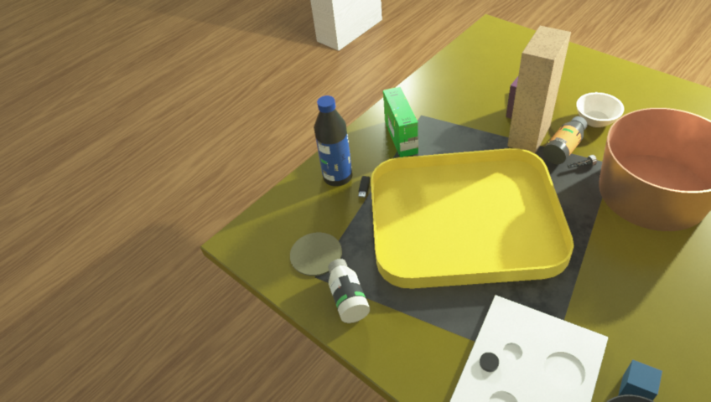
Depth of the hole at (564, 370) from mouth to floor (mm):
4
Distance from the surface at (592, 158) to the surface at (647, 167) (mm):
98
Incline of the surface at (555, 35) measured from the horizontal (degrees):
0
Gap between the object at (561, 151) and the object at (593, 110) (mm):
10
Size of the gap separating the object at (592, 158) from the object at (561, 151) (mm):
8
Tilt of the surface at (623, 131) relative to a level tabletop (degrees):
85
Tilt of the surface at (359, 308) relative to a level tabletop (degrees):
88
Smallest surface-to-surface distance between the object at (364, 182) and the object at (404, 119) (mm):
79
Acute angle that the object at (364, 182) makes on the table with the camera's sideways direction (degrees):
80
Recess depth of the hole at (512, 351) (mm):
6
